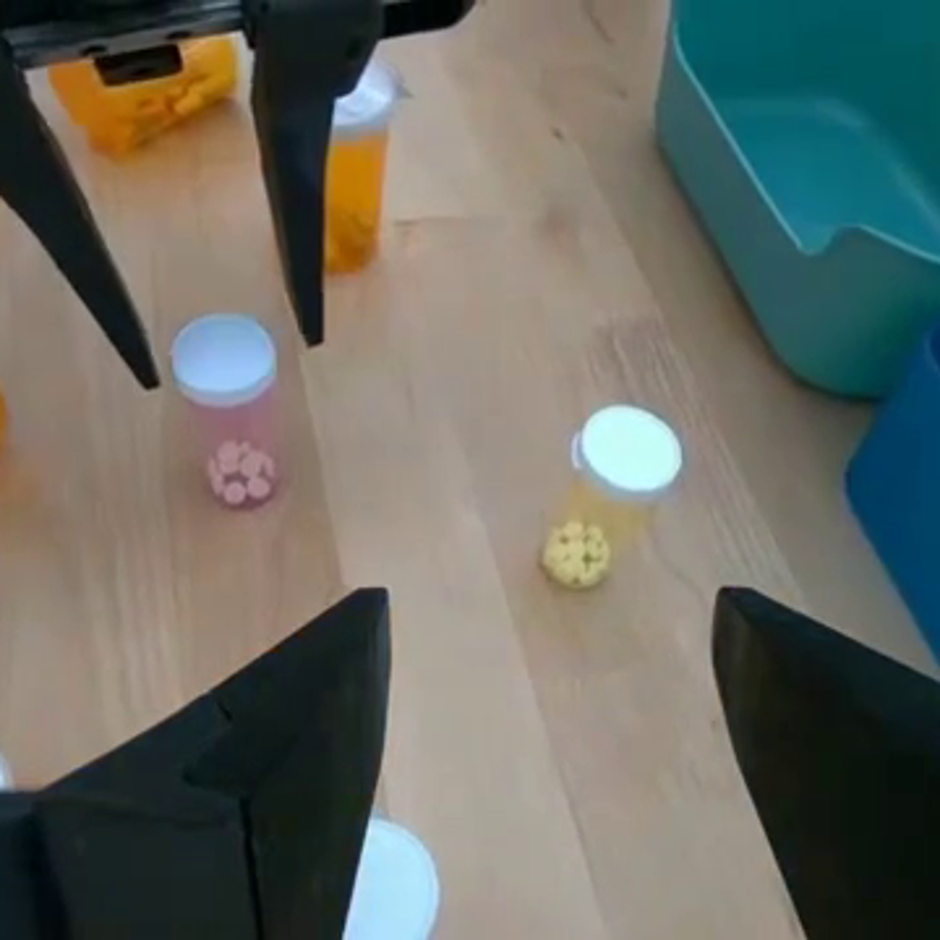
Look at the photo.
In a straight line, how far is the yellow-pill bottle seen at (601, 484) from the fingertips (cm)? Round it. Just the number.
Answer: 10
